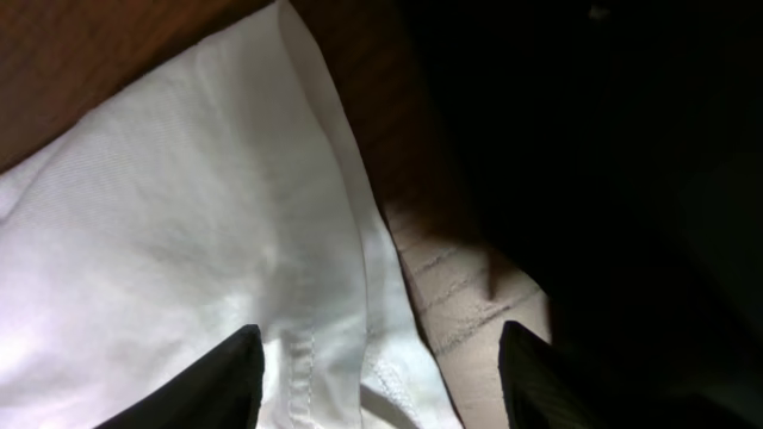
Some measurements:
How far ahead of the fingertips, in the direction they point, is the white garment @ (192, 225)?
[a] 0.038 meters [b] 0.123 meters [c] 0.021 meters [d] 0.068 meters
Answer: [c]
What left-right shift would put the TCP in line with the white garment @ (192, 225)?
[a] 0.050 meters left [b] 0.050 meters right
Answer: [a]
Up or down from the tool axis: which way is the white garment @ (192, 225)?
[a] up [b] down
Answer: [a]
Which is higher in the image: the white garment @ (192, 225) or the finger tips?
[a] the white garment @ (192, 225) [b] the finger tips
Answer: [a]
